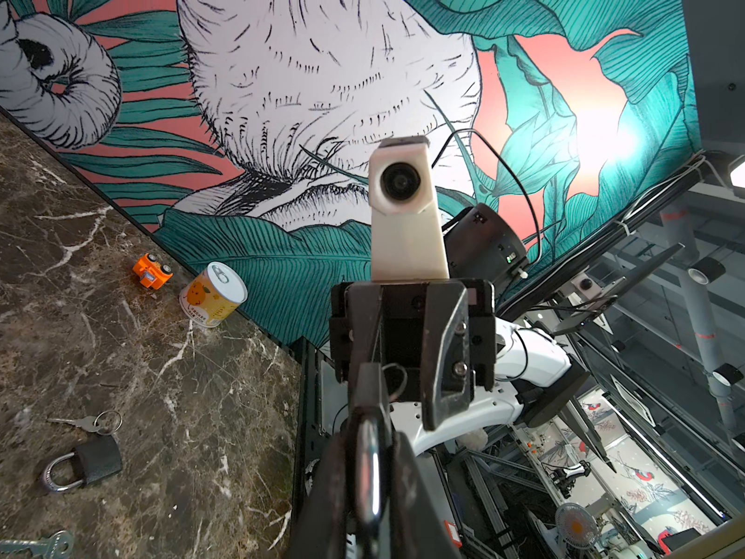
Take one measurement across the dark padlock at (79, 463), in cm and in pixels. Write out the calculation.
True size ≈ 2.9 cm
Opposite edges: (73, 450), (88, 484)
Apparent size = sqrt((88 - 73)^2 + (484 - 450)^2) = 37 px
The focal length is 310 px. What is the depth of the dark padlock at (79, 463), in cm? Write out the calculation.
Distance from the camera = focal length * true size / apparent size = 310 * 2.9 / 37 = 24.3 cm
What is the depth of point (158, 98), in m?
0.507
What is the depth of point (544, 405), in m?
0.406
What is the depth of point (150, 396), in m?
0.348
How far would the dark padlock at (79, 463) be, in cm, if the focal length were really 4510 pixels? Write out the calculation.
Distance from the camera = focal length * true size / apparent size = 4510 * 2.9 / 37 = 353.5 cm
